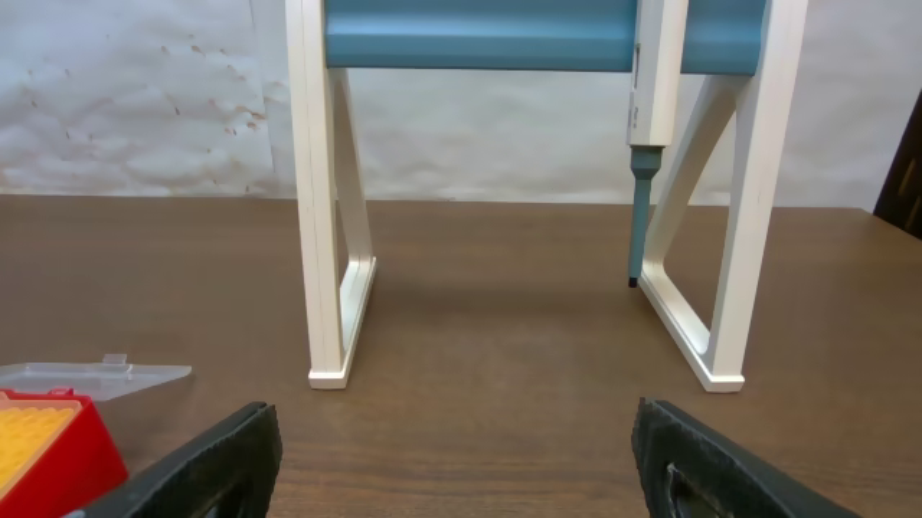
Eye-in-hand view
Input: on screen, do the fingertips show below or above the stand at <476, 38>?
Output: below
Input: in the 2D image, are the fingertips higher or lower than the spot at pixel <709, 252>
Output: lower
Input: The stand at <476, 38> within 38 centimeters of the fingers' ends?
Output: yes
